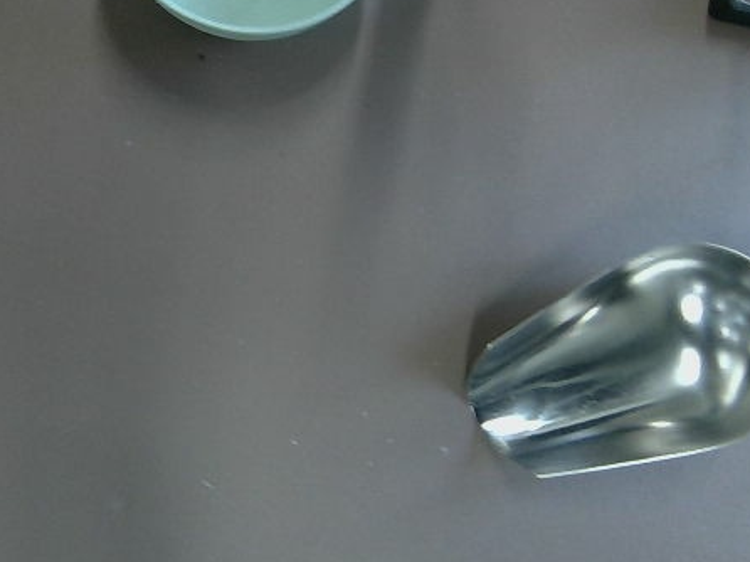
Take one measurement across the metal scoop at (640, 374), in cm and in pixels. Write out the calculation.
Physical size ≈ 9.3 cm
Opposite edges: (620, 266), (656, 459)
Apparent size = √((656 - 620)² + (459 - 266)²) = 196 px
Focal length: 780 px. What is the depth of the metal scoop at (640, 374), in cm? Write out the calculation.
Distance from the camera = focal length · physical size / apparent size = 780 · 9.3 / 196 = 37.0 cm
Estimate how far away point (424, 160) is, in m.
0.402
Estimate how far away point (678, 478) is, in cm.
39.7
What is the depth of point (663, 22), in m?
0.417
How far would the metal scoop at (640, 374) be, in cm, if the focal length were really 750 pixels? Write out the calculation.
Distance from the camera = focal length · physical size / apparent size = 750 · 9.3 / 196 = 35.6 cm
